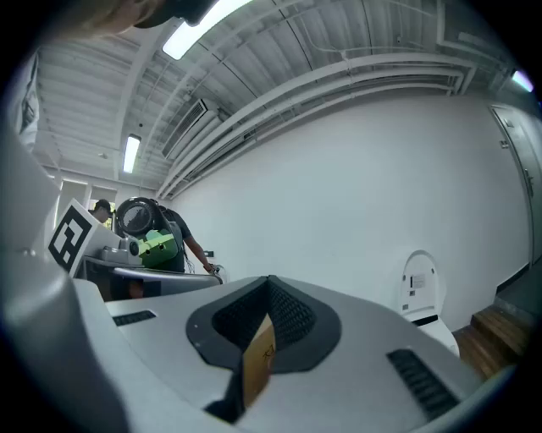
Camera-to-spot at pixel [319, 111] range (centimetres)? No need to be exact. Write numbers in words. Answer: one hundred twenty-five centimetres
which is deeper the spot at pixel [251, 194] or the plain white wall at [340, 186] Answer: the spot at pixel [251, 194]
The spot at pixel [295, 164]: more than 75 centimetres from the lens or not? True or false? Answer: true
Out of the spot at pixel [351, 240] and the spot at pixel [182, 193], which is closer in? Answer: the spot at pixel [351, 240]
Need the farther of the spot at pixel [185, 123] and the spot at pixel [296, 296] from the camera. Answer: the spot at pixel [185, 123]
